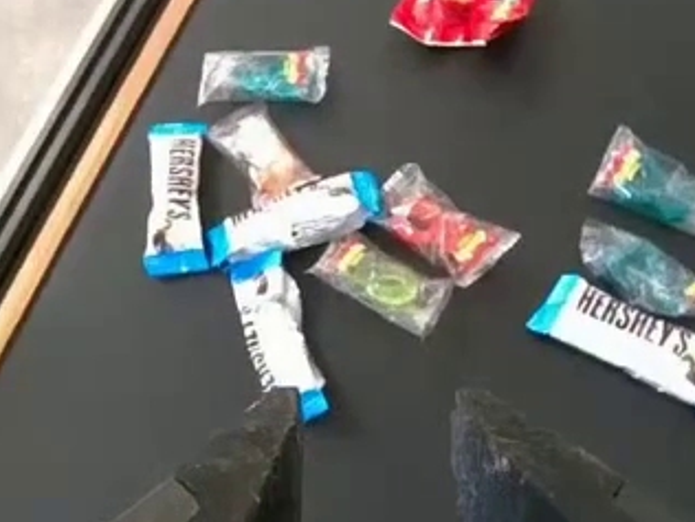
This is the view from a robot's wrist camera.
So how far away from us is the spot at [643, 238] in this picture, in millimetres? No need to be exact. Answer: 355 mm
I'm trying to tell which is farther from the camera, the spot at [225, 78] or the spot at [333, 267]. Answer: the spot at [225, 78]
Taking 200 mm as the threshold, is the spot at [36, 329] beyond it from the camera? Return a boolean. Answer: true
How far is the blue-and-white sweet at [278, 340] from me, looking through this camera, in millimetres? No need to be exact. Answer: 346 mm
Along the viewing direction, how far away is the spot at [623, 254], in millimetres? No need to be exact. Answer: 346 mm
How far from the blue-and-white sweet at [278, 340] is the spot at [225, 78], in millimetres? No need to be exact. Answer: 164 mm
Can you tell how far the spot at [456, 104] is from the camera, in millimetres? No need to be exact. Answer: 400 mm
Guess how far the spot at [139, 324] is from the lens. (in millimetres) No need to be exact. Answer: 374 mm
